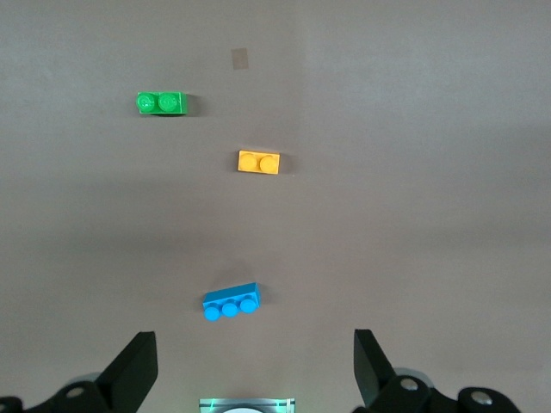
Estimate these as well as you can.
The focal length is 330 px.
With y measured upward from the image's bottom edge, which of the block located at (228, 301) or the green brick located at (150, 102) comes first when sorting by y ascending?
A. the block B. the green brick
A
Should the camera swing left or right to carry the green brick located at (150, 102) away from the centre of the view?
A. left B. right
B
